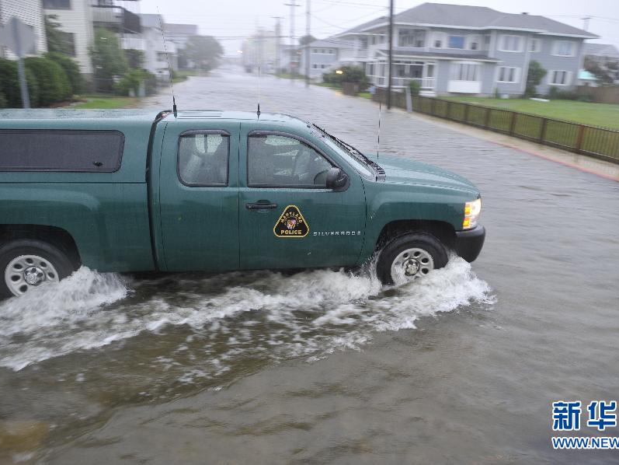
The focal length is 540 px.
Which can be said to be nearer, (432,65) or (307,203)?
(307,203)

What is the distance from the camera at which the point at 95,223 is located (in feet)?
17.3

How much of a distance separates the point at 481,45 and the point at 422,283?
2212 inches

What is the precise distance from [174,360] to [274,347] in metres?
0.88

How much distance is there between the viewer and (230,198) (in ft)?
17.7

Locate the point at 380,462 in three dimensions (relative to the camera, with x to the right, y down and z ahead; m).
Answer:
(0.46, 1.50, 3.52)

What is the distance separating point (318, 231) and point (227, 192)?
99cm

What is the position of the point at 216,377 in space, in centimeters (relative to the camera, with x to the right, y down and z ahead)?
(-76, 119, 447)

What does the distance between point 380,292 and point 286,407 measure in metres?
2.26

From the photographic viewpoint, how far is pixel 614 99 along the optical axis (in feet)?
169

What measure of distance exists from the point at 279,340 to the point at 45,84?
19254 millimetres

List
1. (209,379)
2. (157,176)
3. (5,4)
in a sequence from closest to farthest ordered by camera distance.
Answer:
(209,379)
(157,176)
(5,4)

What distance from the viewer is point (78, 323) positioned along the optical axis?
526cm

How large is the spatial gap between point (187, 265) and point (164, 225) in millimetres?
505

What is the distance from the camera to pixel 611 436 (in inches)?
153

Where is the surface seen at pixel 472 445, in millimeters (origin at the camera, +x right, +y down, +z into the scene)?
(1120, 1458, 3689)

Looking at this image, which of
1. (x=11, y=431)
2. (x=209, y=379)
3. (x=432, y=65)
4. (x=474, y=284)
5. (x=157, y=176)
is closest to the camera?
(x=11, y=431)

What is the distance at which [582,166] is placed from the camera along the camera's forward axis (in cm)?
1517

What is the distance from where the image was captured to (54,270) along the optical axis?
17.8ft

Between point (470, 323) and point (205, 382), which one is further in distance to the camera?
point (470, 323)

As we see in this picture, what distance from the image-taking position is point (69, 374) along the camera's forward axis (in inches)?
176

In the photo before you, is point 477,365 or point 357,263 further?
point 357,263

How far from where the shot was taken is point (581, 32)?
184 ft
